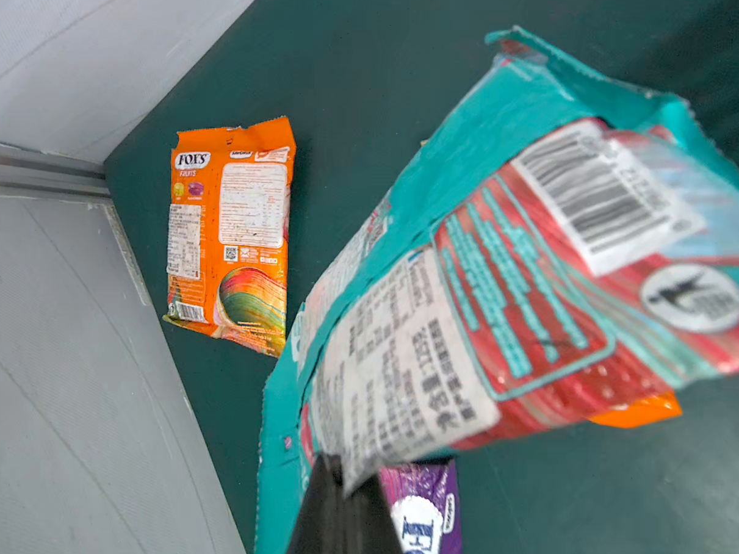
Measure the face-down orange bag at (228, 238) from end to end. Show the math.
True size ≈ 16.5 cm
Opposite edges: (223, 337), (234, 128)
Apparent size = √((234 - 223)² + (337 - 128)²) = 209 px
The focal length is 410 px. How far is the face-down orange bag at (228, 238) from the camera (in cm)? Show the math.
Distance from the camera = focal length × true size / apparent size = 410 × 16.5 / 209 = 32.4 cm
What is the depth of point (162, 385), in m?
0.397
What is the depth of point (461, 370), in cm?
6.5
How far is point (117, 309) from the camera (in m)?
0.408
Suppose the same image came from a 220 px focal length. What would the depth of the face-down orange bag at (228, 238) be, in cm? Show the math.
Distance from the camera = focal length × true size / apparent size = 220 × 16.5 / 209 = 17.4 cm
